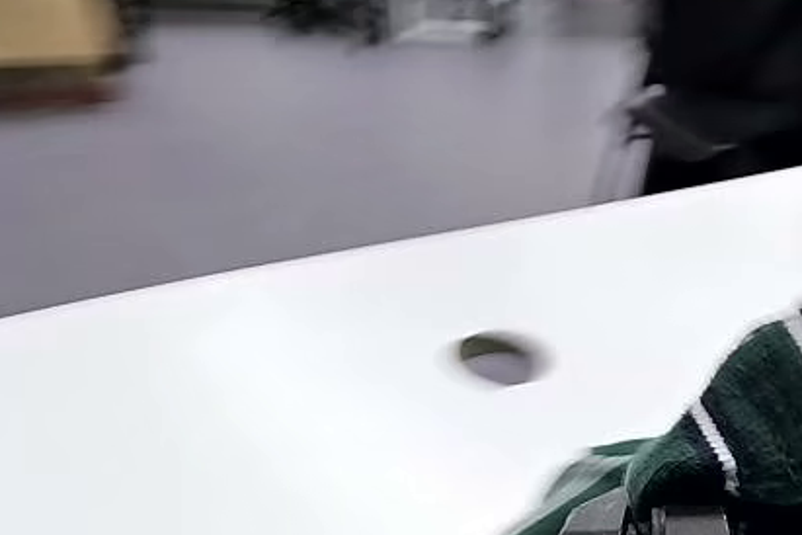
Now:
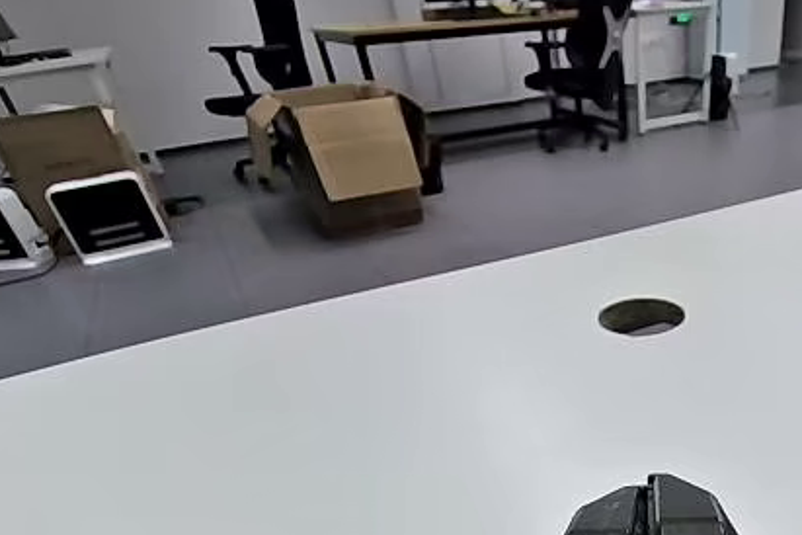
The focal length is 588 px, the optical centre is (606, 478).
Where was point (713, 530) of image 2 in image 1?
on the gripper
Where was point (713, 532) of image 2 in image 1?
on the gripper
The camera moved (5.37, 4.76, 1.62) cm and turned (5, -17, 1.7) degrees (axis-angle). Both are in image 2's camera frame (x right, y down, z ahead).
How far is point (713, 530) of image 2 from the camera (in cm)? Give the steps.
Match in image 1: it moves with the camera, so can't triangulate
Estimated depth: about 7.7 cm
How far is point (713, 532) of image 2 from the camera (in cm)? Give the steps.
Match in image 1: it moves with the camera, so can't triangulate
Estimated depth: about 7.6 cm
